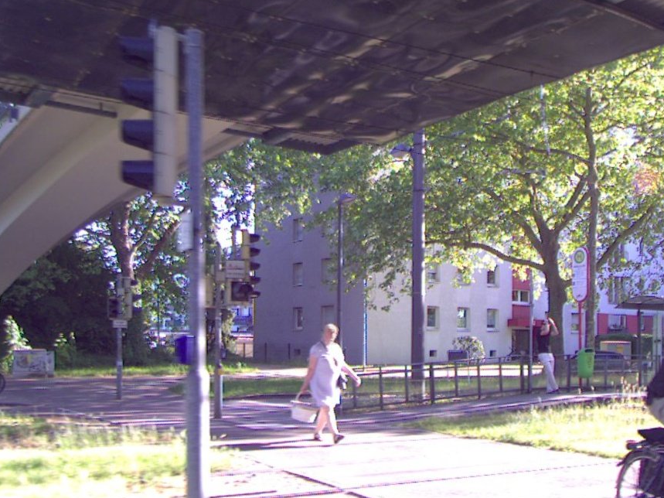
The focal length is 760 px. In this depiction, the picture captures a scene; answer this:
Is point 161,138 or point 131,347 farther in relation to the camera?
point 131,347

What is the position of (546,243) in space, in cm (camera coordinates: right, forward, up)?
(937, 3326, 21)

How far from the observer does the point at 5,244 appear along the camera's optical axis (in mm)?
22839

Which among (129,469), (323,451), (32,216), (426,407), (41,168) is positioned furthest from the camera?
(32,216)

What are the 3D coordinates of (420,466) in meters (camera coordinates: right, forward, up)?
(0.99, 8.27, -2.33)

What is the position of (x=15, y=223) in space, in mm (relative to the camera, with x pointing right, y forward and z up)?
(-8447, 20607, 628)

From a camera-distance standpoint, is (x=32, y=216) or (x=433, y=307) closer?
(x=32, y=216)

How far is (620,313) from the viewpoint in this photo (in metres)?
57.4

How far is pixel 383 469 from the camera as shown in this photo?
8.09 m

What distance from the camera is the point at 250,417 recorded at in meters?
13.7

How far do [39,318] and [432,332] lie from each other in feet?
72.6

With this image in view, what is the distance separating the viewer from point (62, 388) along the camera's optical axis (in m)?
22.0

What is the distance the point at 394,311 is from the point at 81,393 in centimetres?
2557

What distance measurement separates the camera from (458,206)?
28777mm

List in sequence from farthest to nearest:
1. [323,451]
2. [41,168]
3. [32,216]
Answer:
[32,216], [41,168], [323,451]

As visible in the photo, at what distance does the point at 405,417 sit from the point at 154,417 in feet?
15.1

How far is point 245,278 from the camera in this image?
582 inches

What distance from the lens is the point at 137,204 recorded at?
37.8 m

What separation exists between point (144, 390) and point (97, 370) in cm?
712

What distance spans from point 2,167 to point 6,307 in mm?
22438

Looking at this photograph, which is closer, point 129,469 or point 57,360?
point 129,469

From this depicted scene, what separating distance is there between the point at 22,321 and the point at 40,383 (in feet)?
50.8

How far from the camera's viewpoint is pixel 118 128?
5321 mm
